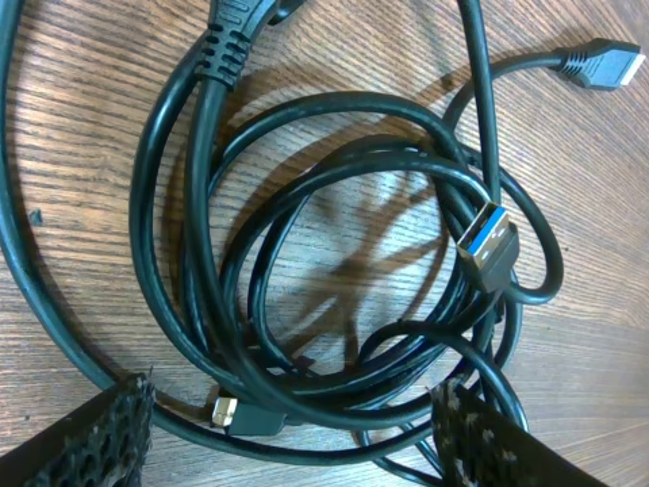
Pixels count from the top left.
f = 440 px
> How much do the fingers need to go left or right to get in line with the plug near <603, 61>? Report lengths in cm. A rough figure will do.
It's 13 cm right.
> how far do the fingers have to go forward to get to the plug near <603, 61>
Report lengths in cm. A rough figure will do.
Something like 14 cm.
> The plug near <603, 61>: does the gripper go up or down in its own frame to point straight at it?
Move up.
